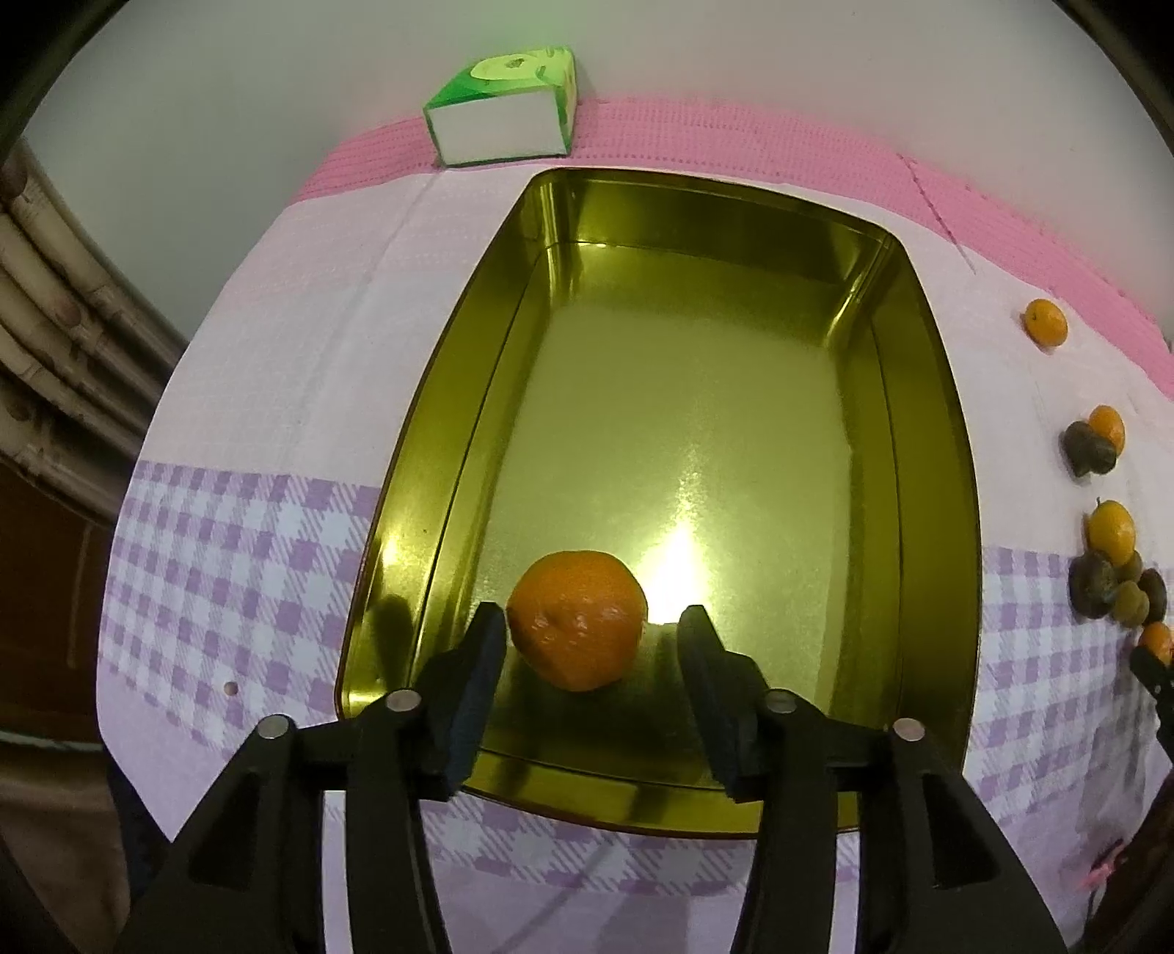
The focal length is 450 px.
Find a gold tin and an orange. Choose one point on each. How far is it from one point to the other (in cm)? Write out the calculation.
Gold tin: pixel (947, 470), depth: about 11.9 cm
Orange: pixel (578, 621), depth: about 11.1 cm
Offset in the image plane: about 13.2 cm
Depth offset = 11.9 - 11.1 = 0.8 cm
Distance = sqrt(offset in the image plane^2 + depth offset^2) = sqrt(13.2^2 + 0.8^2) = 13.2 cm
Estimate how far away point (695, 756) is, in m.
0.128
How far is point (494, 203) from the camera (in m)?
0.234
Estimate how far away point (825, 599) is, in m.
0.144
